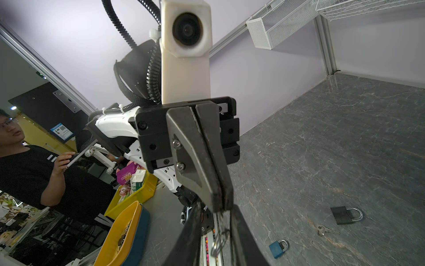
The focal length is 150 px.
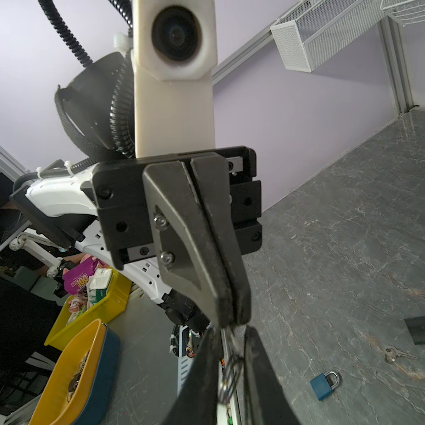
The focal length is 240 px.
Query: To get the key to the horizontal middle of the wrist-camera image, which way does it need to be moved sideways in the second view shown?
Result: left
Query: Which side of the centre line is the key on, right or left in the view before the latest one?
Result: right
